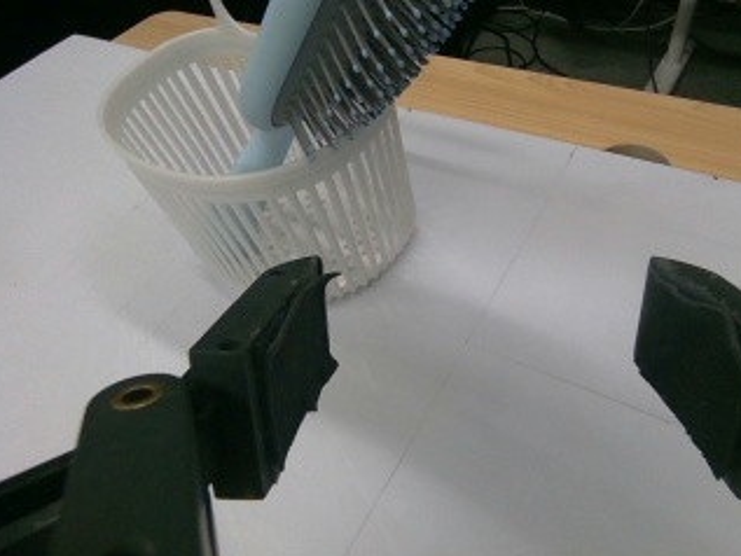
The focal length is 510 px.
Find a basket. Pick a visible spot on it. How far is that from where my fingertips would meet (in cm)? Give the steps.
Where the fingertips would meet: pixel (483, 309), depth ≈ 11.2 cm
Basket: pixel (326, 206), depth ≈ 21.4 cm
Ahead = object depth - fingertip depth = 21.4 - 11.2 = 10.2 cm
Right of the fingertips ≈ -5.8 cm
Down from the fingertips ≈ -3.7 cm
Straight-line distance = √(ahead² + right² + down²) = √(10.2² + (-5.8)² + (-3.7)²) = 12.3 cm
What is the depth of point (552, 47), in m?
1.67
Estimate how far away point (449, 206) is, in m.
0.29
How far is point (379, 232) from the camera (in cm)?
24.0
